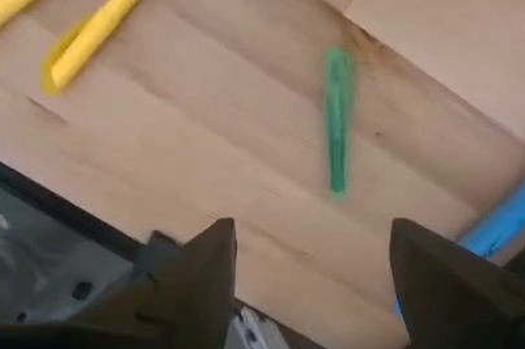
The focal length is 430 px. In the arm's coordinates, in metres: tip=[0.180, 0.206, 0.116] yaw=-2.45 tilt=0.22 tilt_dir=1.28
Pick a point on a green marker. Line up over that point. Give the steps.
Green marker: pixel (338, 120)
Where the gripper would land: (340, 91)
Offset right in the picture ~ 0.000 m
Offset up in the picture ~ -0.016 m
Picture right, in the arm's axes = (cos(yaw), sin(yaw)) = (cos(-2.45), sin(-2.45)) = (-0.770, -0.638)
Picture up, in the arm's axes = (-sin(yaw), cos(yaw)) = (0.638, -0.770)
Move = offset right * picture right + offset up * picture up = 0.000 * (-0.770, -0.638) + (-0.016) * (0.638, -0.770) = (-0.010, 0.012) m
Goal = tip + move = (0.180, 0.206) + (-0.010, 0.012) = (0.170, 0.218) m
Length of the move = sqrt((-0.010)**2 + 0.012**2) = 0.016 m
Lined up before moving (within 0.02 m)? 0.016 < 0.02, so yes
